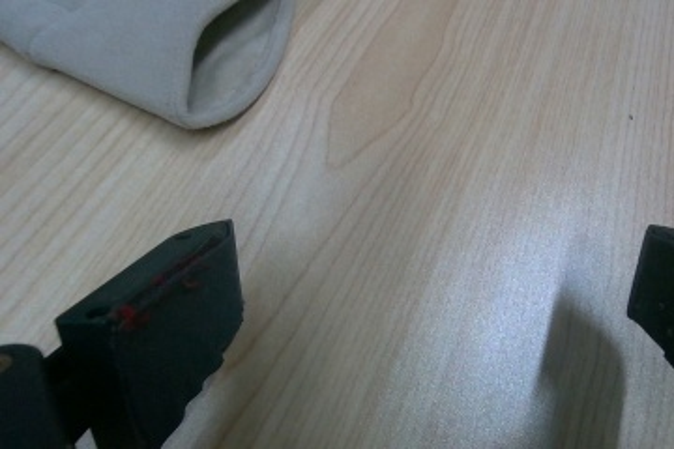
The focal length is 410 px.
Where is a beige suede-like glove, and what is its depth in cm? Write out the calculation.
Location: (180, 55)
Opposite edges: (38, 64), (278, 64)
Size in pixels = 278 - 38 = 240 px
True size ≈ 7.1 cm
Depth = focal length × true size / size in pixels = 410 × 7.1 / 240 = 12.1 cm
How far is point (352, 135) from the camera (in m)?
0.121
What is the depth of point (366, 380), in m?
0.091
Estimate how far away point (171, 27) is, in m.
0.116
